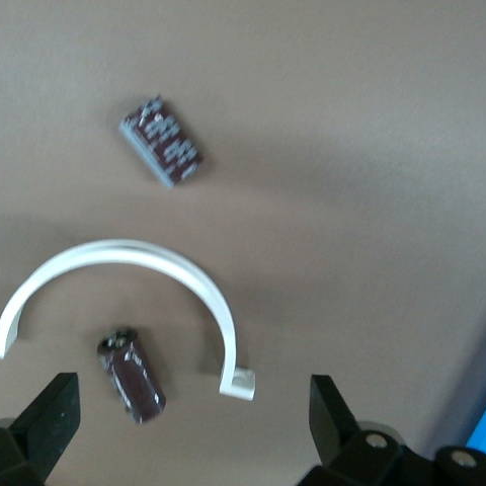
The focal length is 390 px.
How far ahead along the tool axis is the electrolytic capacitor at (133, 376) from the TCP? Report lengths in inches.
4.0 in.
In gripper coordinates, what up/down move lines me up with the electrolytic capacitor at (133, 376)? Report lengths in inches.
1.4 in down.
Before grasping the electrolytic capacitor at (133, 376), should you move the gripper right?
No.
